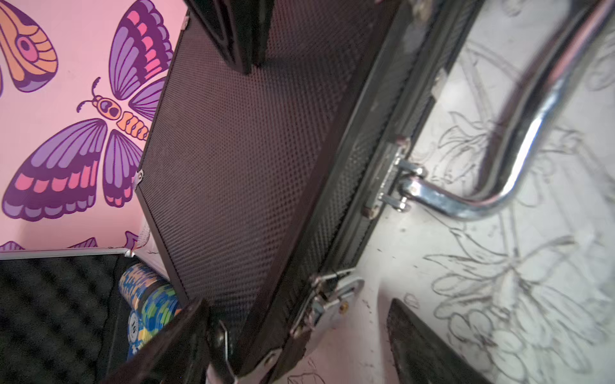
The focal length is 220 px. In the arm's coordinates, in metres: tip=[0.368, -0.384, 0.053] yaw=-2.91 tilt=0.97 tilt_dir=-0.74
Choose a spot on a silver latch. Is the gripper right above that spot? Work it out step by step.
Silver latch: pixel (333, 299)
Going straight down, the gripper lands at: (298, 310)
Gap right in the image ≈ 0.015 m
Gap up in the image ≈ 0.005 m
Image right, in the arm's axes = (cos(yaw), sin(yaw)) = (cos(-2.91), sin(-2.91)) = (-0.973, -0.230)
Image up, in the arm's axes = (-sin(yaw), cos(yaw)) = (0.230, -0.973)
Move = gap right · image right + gap up · image up = 0.015 · (-0.973, -0.230) + 0.005 · (0.230, -0.973) = (-0.013, -0.008) m
Target = tip + move = (0.368, -0.384) + (-0.013, -0.008) = (0.355, -0.392) m
Distance to move = √((-0.013)² + (-0.008)²) = 0.015 m
Lined up (within 0.02 m)? 0.015 < 0.02, so yes
